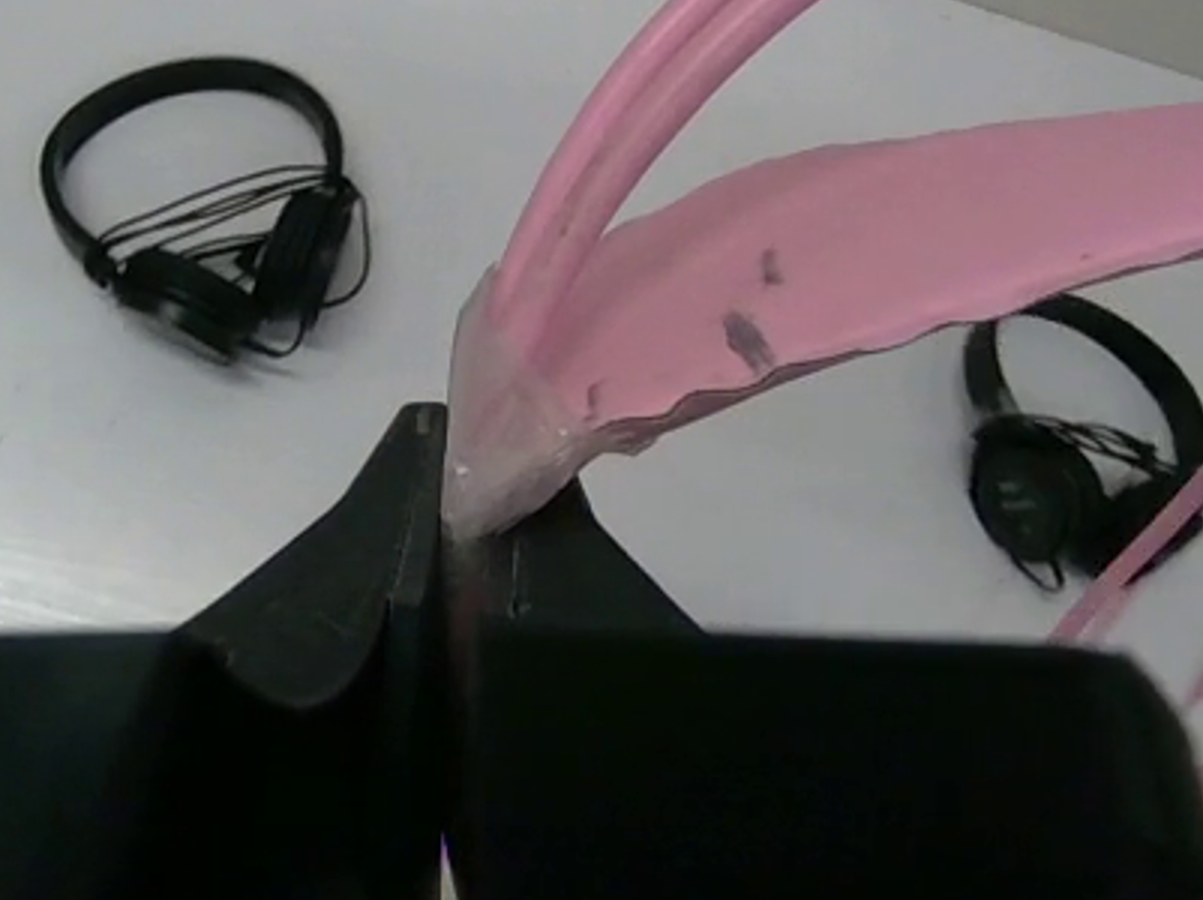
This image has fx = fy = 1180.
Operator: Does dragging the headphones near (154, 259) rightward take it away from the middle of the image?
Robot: No
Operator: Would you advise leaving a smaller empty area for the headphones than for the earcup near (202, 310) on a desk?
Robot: No
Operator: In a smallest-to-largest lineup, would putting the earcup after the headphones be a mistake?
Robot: Yes
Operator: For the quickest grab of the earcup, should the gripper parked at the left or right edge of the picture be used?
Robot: Left
